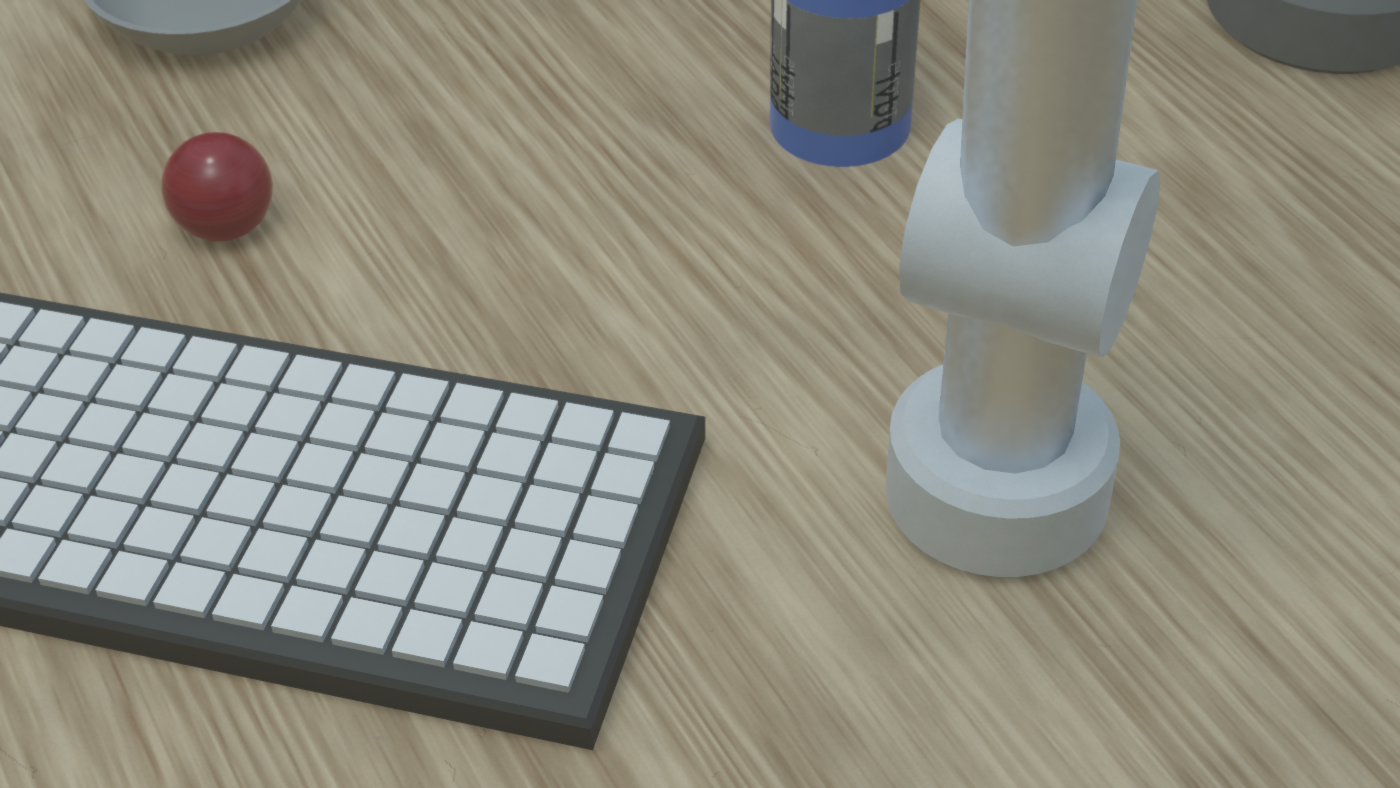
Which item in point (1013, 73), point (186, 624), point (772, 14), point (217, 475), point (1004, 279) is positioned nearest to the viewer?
point (1013, 73)

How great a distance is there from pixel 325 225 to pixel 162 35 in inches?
4.55

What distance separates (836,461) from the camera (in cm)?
67.9

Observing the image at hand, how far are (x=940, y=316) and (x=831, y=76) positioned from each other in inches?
4.02

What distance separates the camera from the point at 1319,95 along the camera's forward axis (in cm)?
81.9

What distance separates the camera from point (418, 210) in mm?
775

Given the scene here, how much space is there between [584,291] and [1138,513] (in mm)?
212

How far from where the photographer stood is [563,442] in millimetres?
666

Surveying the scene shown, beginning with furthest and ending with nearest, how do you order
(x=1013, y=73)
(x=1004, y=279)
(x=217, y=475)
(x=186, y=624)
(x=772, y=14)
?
(x=772, y=14) → (x=217, y=475) → (x=186, y=624) → (x=1004, y=279) → (x=1013, y=73)

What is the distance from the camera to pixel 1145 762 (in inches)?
23.31

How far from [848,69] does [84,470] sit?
0.306 metres

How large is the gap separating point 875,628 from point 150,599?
220 millimetres

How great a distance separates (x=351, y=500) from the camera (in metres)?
0.646

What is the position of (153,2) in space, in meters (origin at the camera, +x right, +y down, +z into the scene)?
(-0.230, -0.165, 0.868)

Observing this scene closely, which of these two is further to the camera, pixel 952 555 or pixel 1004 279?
pixel 952 555

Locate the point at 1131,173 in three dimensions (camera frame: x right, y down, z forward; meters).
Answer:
(0.118, -0.060, 0.566)

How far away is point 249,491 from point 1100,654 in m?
0.268

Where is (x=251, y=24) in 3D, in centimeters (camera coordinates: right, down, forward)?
(-17.8, -14.7, 82.0)

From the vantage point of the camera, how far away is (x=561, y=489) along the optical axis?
65.2 centimetres

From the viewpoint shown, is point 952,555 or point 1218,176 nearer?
point 952,555

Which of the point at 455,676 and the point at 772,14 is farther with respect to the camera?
the point at 772,14

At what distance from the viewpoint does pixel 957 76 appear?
0.831 meters

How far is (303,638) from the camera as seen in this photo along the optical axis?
0.611m
